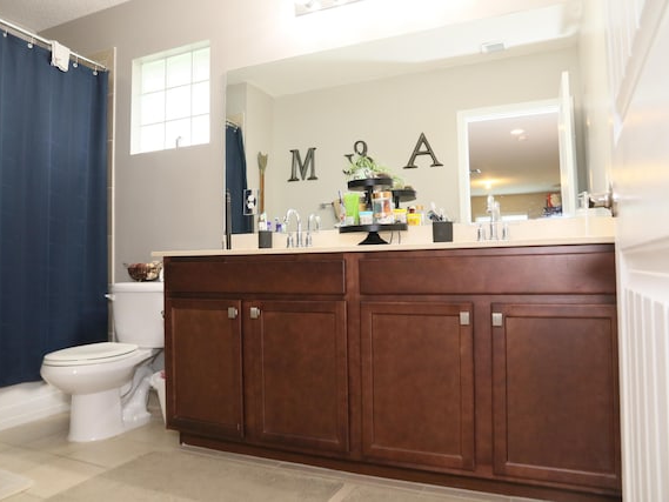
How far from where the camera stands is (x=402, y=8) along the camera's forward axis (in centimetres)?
237

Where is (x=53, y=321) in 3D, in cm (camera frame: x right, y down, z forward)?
(-158, 40, 273)

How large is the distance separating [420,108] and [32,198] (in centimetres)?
210

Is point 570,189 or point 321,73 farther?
point 321,73

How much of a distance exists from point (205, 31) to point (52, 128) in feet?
3.43

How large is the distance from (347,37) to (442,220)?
3.45 feet

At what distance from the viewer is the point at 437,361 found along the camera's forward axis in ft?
5.69

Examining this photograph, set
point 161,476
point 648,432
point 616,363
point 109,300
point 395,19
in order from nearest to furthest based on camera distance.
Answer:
1. point 648,432
2. point 616,363
3. point 161,476
4. point 395,19
5. point 109,300

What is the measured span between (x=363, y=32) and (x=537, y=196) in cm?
116

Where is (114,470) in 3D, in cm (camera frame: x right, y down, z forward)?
(-91, 91, 201)

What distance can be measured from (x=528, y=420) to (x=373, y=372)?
54 centimetres

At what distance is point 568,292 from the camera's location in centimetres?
160

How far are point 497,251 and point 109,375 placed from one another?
6.06 feet

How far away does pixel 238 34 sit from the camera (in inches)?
109

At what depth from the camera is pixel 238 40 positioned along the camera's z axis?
2774 mm

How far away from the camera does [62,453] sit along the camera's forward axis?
87.1 inches

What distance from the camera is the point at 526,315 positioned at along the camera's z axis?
1641 millimetres

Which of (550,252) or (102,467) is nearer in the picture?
(550,252)

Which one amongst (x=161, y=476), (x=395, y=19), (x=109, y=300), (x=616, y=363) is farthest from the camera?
(x=109, y=300)

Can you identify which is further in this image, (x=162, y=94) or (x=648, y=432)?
(x=162, y=94)

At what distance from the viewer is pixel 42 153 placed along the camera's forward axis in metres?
2.71

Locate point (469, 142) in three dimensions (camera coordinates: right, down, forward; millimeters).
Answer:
(608, -487, 2237)

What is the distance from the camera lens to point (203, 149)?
9.38 feet
